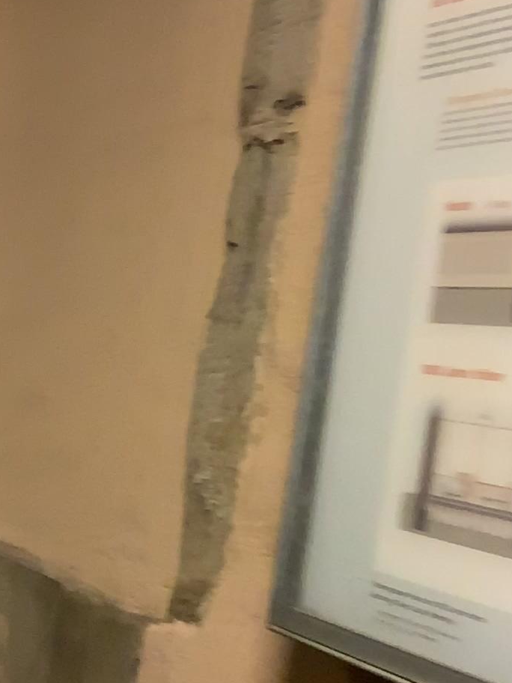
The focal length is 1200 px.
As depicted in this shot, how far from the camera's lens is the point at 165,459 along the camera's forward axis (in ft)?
5.57

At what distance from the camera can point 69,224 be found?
209 centimetres

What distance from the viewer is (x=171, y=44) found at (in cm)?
189

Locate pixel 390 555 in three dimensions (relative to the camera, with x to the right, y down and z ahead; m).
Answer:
(0.13, 0.21, 1.18)

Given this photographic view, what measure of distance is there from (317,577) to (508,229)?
1.35ft

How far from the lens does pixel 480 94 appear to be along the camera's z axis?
46.4 inches

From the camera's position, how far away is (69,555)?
191cm

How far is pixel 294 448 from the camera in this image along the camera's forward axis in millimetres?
1356

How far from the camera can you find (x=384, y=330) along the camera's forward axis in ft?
4.05

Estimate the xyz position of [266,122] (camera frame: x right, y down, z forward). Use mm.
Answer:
(13, -286, 1582)

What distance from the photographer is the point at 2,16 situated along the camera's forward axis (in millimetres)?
2451

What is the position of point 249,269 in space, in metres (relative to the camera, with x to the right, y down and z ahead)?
(-0.01, -0.09, 1.57)

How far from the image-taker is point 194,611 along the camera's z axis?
153cm
